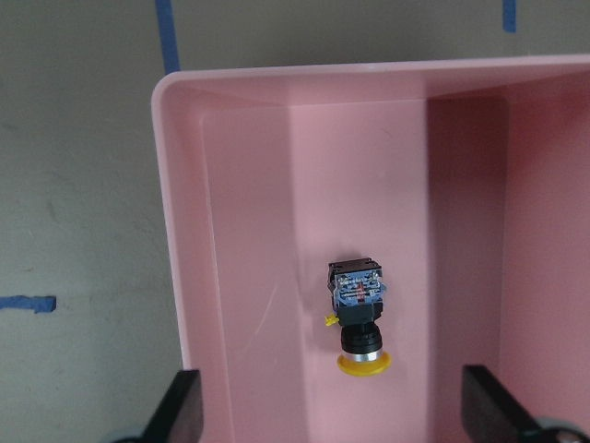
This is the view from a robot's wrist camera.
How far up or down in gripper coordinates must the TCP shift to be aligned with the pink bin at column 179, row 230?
The gripper should go 4.9 cm up.
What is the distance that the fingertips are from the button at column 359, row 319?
Looks like 13.6 cm.
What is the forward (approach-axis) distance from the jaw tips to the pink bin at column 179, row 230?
5.5 cm or so.
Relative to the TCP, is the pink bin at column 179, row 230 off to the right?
No.
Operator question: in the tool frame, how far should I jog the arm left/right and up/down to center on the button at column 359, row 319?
Shift 3.0 cm right and 2.2 cm down.
